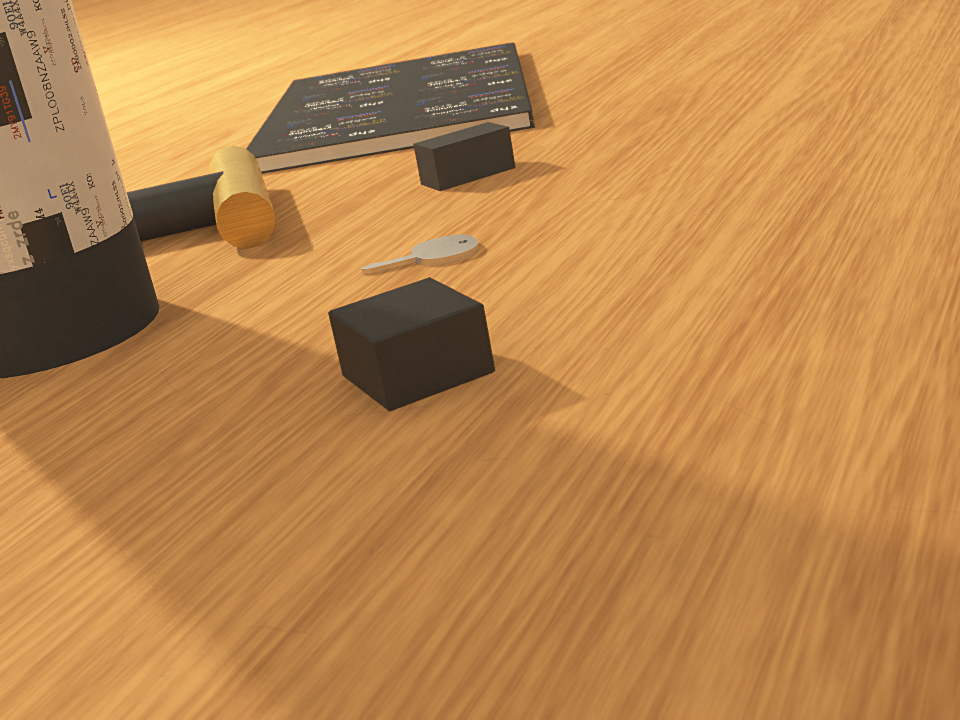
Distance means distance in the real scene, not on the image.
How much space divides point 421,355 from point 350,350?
2.7cm

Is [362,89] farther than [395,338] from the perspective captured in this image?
Yes

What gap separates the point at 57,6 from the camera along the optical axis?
442 mm

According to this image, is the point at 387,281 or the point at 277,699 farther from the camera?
the point at 387,281

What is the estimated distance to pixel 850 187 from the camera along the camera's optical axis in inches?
19.68

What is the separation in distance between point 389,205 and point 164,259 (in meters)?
0.11

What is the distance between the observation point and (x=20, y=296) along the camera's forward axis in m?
0.45

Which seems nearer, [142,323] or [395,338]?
[395,338]

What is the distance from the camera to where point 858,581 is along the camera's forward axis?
0.26 meters

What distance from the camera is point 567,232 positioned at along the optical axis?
0.51 m

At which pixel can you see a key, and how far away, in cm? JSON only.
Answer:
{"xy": [432, 253], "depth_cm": 50.2}

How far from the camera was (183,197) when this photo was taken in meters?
0.59

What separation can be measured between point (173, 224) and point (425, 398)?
266 millimetres

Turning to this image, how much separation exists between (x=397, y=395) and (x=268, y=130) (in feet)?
1.41

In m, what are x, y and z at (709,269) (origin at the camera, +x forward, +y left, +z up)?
(0.441, -0.083, 0.033)

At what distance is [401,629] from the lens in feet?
0.89

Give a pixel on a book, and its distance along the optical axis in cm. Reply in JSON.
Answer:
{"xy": [392, 107], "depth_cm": 76.2}

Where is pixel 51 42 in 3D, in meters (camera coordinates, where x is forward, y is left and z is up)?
(0.438, 0.154, 0.114)

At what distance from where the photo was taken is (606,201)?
53.9 centimetres
